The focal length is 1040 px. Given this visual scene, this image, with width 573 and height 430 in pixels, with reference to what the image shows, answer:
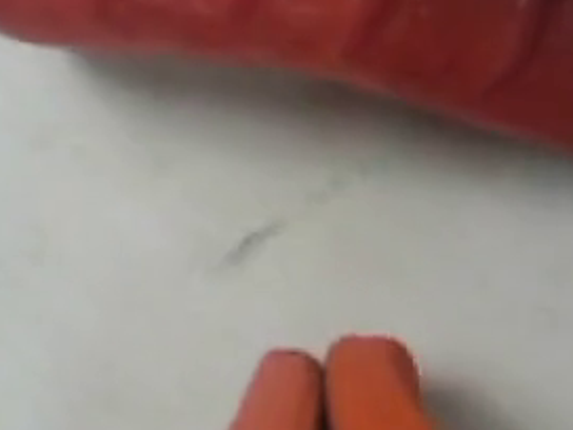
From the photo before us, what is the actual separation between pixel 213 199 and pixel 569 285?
0.05 metres

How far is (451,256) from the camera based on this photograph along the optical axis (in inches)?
5.38

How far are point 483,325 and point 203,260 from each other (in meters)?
0.04

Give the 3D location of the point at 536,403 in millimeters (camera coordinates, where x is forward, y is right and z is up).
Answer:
(135, 32, -24)

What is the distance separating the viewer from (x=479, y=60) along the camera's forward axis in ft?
0.36

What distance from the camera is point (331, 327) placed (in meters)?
0.14

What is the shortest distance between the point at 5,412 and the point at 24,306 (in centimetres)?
1.5

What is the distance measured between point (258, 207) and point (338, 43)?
0.119 feet

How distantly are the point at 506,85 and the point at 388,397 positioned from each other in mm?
36

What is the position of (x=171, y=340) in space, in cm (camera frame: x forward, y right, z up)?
(14.5, -1.6, -1.7)

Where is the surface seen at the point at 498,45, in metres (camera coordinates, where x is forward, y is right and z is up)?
(0.110, 0.023, 0.018)

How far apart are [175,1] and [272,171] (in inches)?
1.31

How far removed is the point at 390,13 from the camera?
0.11 metres

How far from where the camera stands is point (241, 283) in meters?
0.14

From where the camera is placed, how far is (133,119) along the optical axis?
0.477ft

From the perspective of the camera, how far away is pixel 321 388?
10.6cm

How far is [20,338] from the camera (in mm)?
150

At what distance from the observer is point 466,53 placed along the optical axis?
111mm
